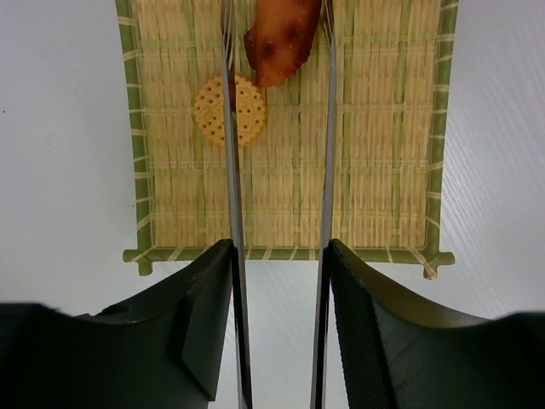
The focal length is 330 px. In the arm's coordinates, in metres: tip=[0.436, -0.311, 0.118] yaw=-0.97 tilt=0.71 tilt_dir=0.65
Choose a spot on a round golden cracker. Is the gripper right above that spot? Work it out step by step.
Round golden cracker: pixel (250, 101)
Where the gripper would land: (285, 211)
Gap right in the picture ≈ -0.022 m
Gap up in the picture ≈ 0.074 m
Picture right, in the arm's axes = (cos(yaw), sin(yaw)) = (cos(-0.97), sin(-0.97)) = (0.565, -0.825)
Picture up, in the arm's axes = (-sin(yaw), cos(yaw)) = (0.825, 0.565)
Move = gap right × picture right + gap up × picture up = -0.022 × (0.565, -0.825) + 0.074 × (0.825, 0.565) = (0.049, 0.060) m
New position = tip + move = (0.436, -0.311) + (0.049, 0.060) = (0.485, -0.251) m
Distance to move = √(0.049² + 0.060²) = 0.077 m
Lined up (within 0.02 m)? 0.077 ≥ 0.02, so no
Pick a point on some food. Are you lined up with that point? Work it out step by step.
Food: pixel (278, 40)
Where the gripper would land: (285, 211)
Gap right in the picture ≈ -0.003 m
Gap up in the picture ≈ 0.109 m
Picture right, in the arm's axes = (cos(yaw), sin(yaw)) = (cos(-0.97), sin(-0.97)) = (0.565, -0.825)
Picture up, in the arm's axes = (-sin(yaw), cos(yaw)) = (0.825, 0.565)
Move = gap right × picture right + gap up × picture up = -0.003 × (0.565, -0.825) + 0.109 × (0.825, 0.565) = (0.088, 0.064) m
New position = tip + move = (0.436, -0.311) + (0.088, 0.064) = (0.524, -0.247) m
Distance to move = √(0.088² + 0.064²) = 0.109 m
Lined up (within 0.02 m)? 0.109 ≥ 0.02, so no
